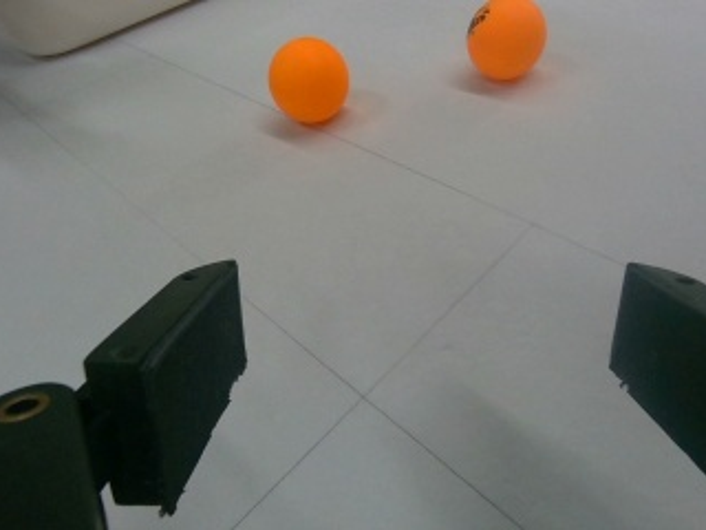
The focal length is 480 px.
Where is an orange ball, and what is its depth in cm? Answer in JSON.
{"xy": [307, 65], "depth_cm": 22.2}
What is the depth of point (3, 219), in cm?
22.3
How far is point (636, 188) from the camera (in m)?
0.190
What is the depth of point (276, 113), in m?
0.262
